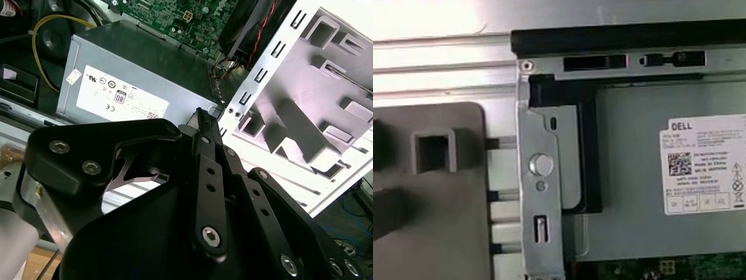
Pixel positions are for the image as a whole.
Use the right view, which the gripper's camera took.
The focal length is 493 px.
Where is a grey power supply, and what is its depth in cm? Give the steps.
Pixel: (724, 169)
Opposite edges: (711, 77), (721, 250)
Size in the image = √((721 - 711)² + (250 - 77)²) = 173 px
True size ≈ 7.7 cm
Depth = focal length · true size / size in the image = 493 · 7.7 / 173 = 21.9 cm
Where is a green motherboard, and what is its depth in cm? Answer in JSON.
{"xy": [706, 272], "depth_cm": 35.6}
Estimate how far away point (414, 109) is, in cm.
36.9
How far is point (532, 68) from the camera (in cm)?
20.8
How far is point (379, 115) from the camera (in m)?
0.37
